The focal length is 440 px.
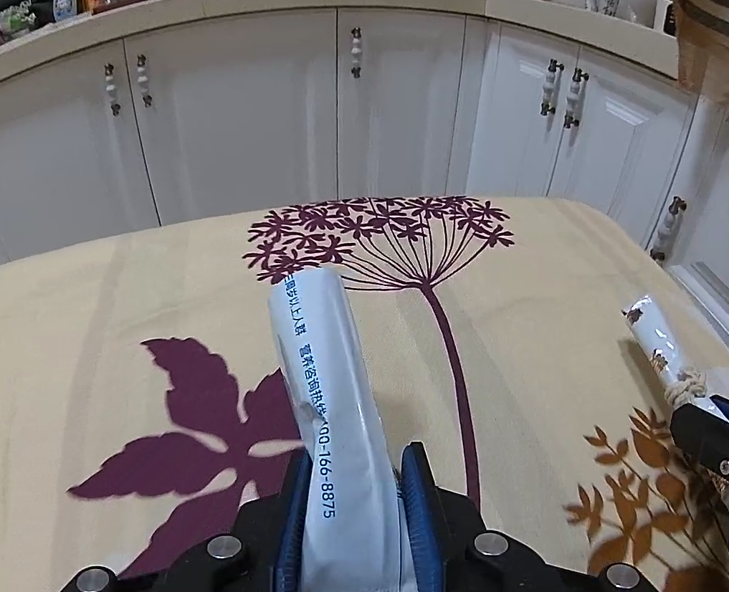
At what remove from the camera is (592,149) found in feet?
2.205

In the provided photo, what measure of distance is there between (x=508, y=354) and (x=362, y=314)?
0.233 ft

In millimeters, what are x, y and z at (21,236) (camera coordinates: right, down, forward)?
(-830, -179, 827)

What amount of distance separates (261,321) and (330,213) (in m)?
0.101

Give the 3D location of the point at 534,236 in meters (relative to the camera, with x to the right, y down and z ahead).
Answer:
(0.109, -0.040, 0.268)

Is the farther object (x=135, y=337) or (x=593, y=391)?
(x=135, y=337)

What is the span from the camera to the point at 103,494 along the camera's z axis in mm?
131

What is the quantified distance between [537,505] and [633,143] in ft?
2.165

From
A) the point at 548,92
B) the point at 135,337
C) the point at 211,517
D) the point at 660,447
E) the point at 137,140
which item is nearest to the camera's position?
the point at 211,517

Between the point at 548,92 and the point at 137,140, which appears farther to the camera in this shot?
the point at 137,140

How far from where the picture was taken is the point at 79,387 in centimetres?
16.9

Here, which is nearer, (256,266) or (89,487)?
(89,487)

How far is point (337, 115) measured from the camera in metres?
0.939

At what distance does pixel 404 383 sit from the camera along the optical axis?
178 mm

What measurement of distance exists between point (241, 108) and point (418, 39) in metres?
0.415

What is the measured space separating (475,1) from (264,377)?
0.988 meters

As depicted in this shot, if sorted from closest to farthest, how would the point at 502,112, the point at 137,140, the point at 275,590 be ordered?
the point at 275,590
the point at 137,140
the point at 502,112

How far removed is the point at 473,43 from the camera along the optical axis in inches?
34.99

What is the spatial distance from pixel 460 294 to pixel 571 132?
667mm

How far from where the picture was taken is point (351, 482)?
95mm

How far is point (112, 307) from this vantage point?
21.2cm

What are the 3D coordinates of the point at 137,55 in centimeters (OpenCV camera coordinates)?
(-44.7, -50.3, 70.6)

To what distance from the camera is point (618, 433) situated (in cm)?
15.7
